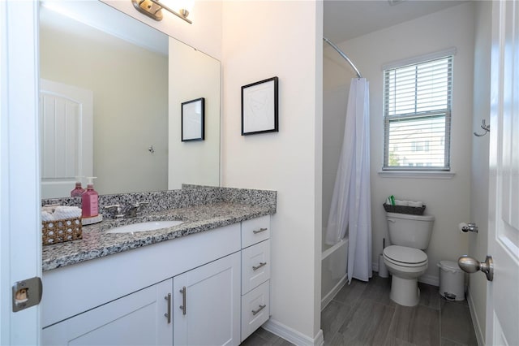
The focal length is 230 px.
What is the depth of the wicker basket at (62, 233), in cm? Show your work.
Edge pixels: (41, 233), (82, 229)
True span: about 15.0 cm
Span in pixels = sqrt((82 - 41)^2 + (233 - 229)^2) = 41 px
Depth = focal length * true span / span in pixels = 230 * 15.0 / 41 = 84.1 cm
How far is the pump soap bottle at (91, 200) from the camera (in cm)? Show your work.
Edge pixels: (89, 176), (90, 217)
True span: about 20.4 cm
Span in pixels = sqrt((90 - 89)^2 + (217 - 176)^2) = 41 px
Depth = focal length * true span / span in pixels = 230 * 20.4 / 41 = 114.4 cm
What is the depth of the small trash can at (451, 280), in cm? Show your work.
Edge pixels: (451, 260), (451, 300)
True span: about 35.3 cm
Span in pixels = 300 - 260 = 40 px
Depth = focal length * true span / span in pixels = 230 * 35.3 / 40 = 203.0 cm
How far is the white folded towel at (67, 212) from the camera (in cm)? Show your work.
Edge pixels: (52, 213), (81, 211)
True span: about 11.1 cm
Span in pixels = sqrt((81 - 52)^2 + (213 - 211)^2) = 29 px
Depth = focal length * true span / span in pixels = 230 * 11.1 / 29 = 88.0 cm
